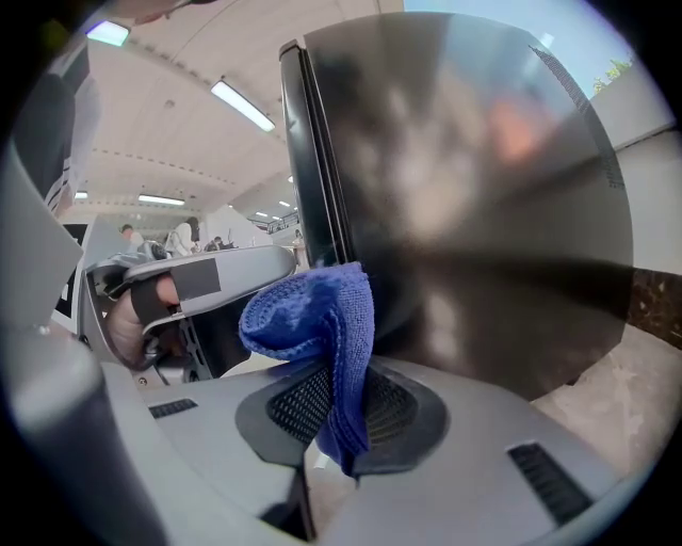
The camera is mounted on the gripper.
Euclidean distance point (304, 140) to point (210, 171) (meters)	4.55
line length point (213, 180) to point (292, 151) (meters)	4.85
distance camera to point (210, 171) (meters)	2.64
point (225, 145) / point (210, 183) distance (meters)	1.42
camera depth of point (292, 151) (meters)	0.11
